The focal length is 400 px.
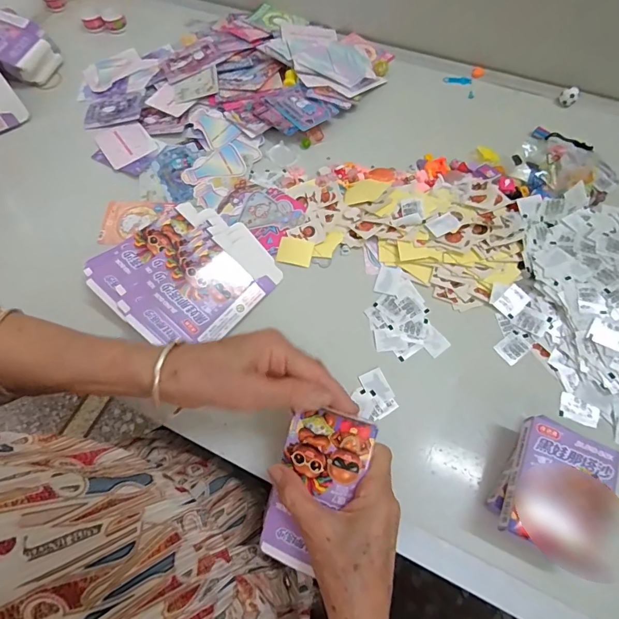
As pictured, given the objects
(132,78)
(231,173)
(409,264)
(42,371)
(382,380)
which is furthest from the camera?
(132,78)

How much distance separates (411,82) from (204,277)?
433 millimetres

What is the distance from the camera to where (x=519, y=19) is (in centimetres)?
58.2

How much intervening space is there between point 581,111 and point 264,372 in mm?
565

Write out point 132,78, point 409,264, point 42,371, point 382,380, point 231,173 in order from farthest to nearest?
point 132,78 → point 231,173 → point 409,264 → point 382,380 → point 42,371

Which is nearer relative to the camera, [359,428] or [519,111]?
[359,428]

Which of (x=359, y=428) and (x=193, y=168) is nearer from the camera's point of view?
(x=359, y=428)

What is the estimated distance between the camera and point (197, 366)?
26.1 cm

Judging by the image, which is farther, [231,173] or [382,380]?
[231,173]

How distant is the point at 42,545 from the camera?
7.60 inches

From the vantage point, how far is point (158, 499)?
26.7 centimetres

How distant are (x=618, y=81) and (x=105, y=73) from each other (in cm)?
79.4

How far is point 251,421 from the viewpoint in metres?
0.380

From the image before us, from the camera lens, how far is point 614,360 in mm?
365

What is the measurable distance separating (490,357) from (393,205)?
0.195 meters

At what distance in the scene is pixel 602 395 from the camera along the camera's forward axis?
0.365 metres

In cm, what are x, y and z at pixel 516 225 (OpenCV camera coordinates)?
(22.3, -9.0, 42.8)

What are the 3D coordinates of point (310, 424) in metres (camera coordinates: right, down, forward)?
(0.001, 0.088, 0.304)

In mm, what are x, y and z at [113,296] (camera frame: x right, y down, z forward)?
(-197, -13, 399)

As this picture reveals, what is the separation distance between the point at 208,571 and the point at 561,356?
1.180 feet

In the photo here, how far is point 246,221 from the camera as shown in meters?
0.474

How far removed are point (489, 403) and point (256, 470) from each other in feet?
0.739

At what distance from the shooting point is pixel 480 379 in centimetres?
38.5
